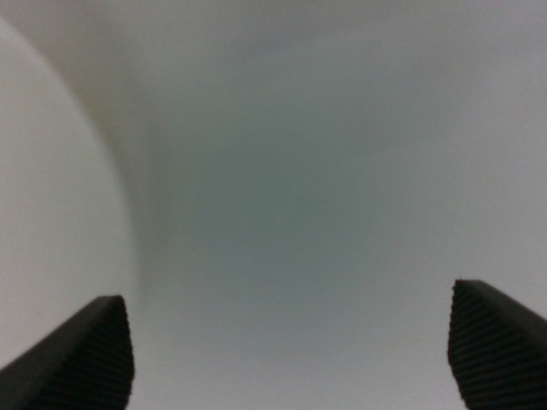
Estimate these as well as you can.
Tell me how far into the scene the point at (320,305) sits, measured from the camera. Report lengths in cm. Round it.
19
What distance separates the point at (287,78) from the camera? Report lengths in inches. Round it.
7
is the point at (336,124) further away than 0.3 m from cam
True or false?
False
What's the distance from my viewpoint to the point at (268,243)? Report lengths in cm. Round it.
19
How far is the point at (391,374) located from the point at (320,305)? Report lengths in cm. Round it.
4
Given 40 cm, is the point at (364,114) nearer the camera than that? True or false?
True
